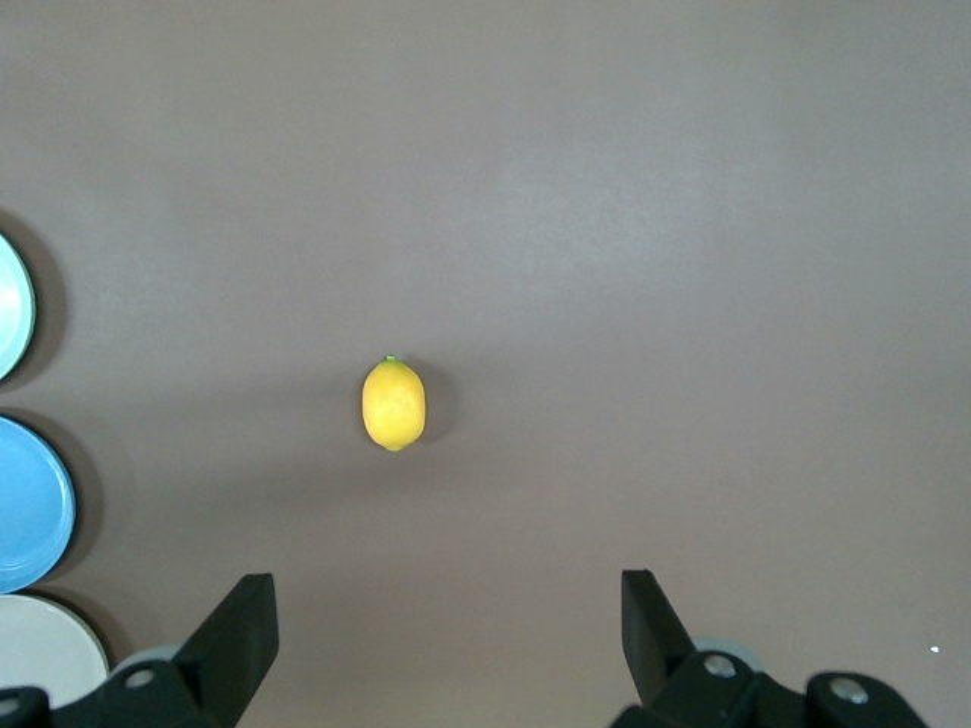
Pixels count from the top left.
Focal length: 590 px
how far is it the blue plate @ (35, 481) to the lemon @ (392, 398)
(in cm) The 3D distance between the blue plate @ (35, 481) and the lemon @ (392, 398) comes to 40 centimeters.
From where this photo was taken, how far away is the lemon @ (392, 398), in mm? The lemon @ (392, 398) sits 549 millimeters from the camera.
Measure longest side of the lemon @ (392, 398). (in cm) Judging from the image, the lemon @ (392, 398) is about 9 centimeters long.
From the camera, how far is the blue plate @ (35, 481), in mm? The depth of the blue plate @ (35, 481) is 609 millimeters.
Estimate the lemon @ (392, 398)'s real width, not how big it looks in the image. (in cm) A gripper closing on the lemon @ (392, 398) needs an opening of about 6 centimeters.
